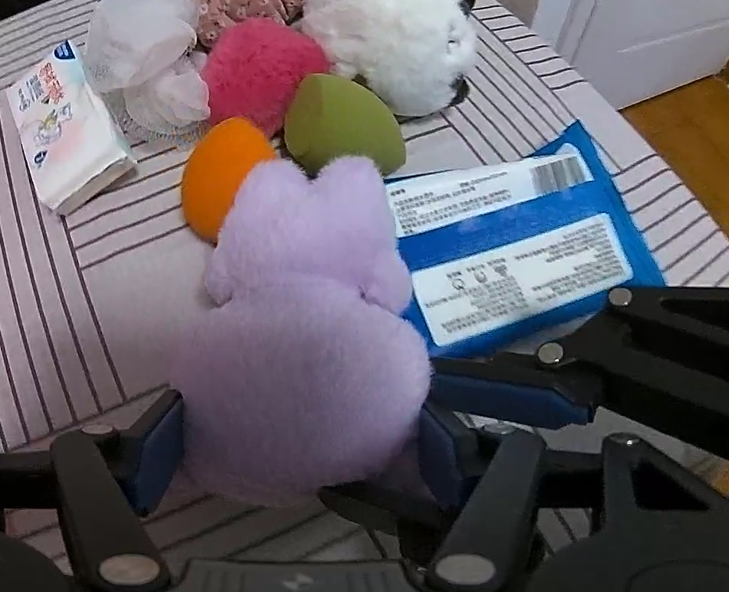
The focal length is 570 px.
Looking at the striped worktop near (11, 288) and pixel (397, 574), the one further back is the striped worktop near (11, 288).
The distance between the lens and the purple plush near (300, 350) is 125 millimetres.
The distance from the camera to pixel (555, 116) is 277 millimetres.
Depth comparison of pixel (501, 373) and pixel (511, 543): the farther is pixel (501, 373).
